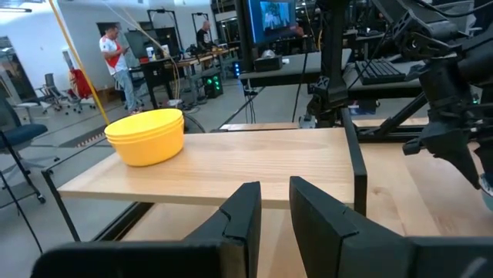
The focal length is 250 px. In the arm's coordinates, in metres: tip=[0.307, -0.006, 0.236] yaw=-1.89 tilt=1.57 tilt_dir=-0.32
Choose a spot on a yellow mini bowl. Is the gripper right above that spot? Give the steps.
Yellow mini bowl: pixel (152, 133)
Going straight down, the gripper lands: below the image
Gap right in the image ≈ -0.152 m
Gap up in the image ≈ 0.245 m
Image right, in the arm's axes = (cos(yaw), sin(yaw)) = (cos(-1.89), sin(-1.89)) = (-0.314, -0.949)
Image up, in the arm's axes = (-sin(yaw), cos(yaw)) = (0.949, -0.314)
Move = gap right × image right + gap up × image up = -0.152 × (-0.314, -0.949) + 0.245 × (0.949, -0.314) = (0.280, 0.067) m
Target = tip + move = (0.307, -0.006) + (0.280, 0.067) = (0.587, 0.061) m
Length of the move = √(0.280² + 0.067²) = 0.288 m
Lined up (within 0.02 m)? 0.288 ≥ 0.02, so no
